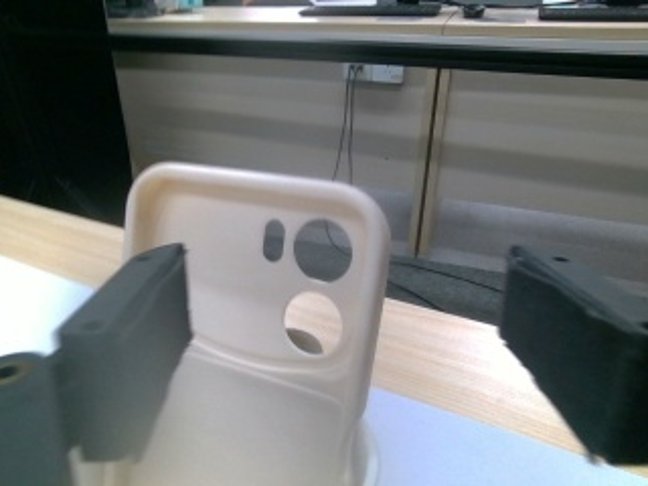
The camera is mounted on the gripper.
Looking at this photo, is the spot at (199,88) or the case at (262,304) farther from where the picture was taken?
spot at (199,88)
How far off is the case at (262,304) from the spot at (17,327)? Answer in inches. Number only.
9.9
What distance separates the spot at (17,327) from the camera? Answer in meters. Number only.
0.291
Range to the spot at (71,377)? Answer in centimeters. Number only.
6.1
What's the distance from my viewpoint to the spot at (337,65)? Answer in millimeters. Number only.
1256
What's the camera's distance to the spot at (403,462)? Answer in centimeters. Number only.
21.2
